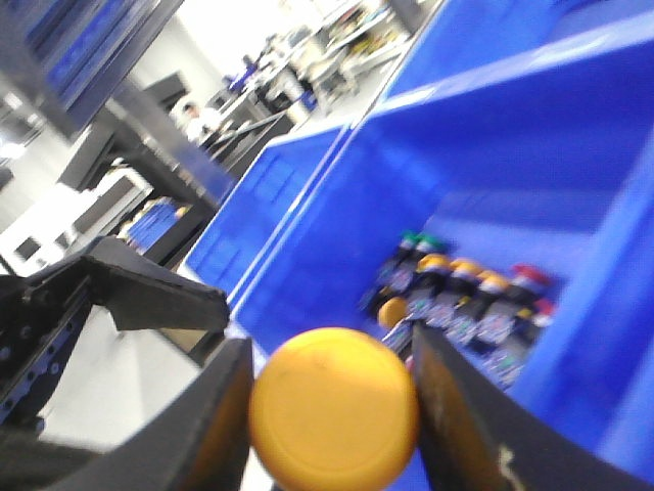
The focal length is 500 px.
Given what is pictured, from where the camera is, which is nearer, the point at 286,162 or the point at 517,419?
the point at 517,419

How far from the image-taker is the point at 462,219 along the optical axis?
23.24 inches

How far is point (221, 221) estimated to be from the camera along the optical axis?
0.98 metres

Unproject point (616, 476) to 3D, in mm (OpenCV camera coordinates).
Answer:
(35, 30, 62)

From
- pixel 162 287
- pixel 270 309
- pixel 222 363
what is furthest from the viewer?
pixel 270 309

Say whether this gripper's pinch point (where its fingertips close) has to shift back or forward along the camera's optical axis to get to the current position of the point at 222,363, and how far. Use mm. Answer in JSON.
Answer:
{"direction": "back", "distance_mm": 19}

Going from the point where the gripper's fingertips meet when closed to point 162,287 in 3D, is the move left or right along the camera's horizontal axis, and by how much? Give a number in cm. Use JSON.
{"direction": "left", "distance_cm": 8.6}

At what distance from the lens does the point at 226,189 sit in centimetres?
103.0

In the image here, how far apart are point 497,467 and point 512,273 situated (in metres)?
0.44

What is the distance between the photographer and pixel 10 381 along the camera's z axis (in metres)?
0.20

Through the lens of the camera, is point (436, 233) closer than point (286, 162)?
Yes

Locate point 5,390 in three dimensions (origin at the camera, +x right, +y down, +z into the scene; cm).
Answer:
(-12.8, 6.1, 19.9)

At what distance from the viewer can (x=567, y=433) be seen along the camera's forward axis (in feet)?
0.79

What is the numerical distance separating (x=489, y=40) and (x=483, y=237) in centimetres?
32.2

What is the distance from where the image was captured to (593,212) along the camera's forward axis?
447mm

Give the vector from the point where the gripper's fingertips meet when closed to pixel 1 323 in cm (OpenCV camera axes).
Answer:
(-14.1, 0.6, 9.8)

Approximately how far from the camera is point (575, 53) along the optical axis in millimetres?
359

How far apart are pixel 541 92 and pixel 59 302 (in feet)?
1.25

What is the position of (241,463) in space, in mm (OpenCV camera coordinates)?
(-18, 45, 100)

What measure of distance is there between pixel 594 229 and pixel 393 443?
399mm

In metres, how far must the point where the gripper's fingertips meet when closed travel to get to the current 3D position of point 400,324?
0.43

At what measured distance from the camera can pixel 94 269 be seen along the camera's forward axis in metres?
0.26

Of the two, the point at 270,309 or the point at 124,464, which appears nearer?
the point at 124,464

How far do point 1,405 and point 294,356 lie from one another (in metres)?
0.15

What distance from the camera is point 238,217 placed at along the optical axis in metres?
0.99

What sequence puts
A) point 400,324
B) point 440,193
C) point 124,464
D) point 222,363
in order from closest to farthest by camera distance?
point 124,464 < point 222,363 < point 400,324 < point 440,193

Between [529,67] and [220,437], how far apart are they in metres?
0.39
